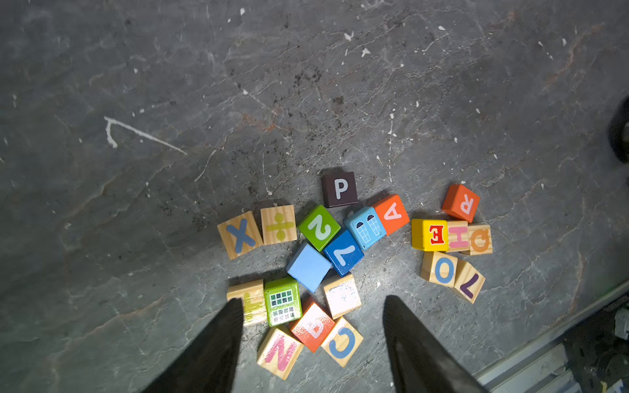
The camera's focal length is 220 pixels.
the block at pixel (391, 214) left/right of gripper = Right.
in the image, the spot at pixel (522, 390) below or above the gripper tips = Below.
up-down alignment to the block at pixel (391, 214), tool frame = 0.032 m down.
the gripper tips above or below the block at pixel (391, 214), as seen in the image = Below.
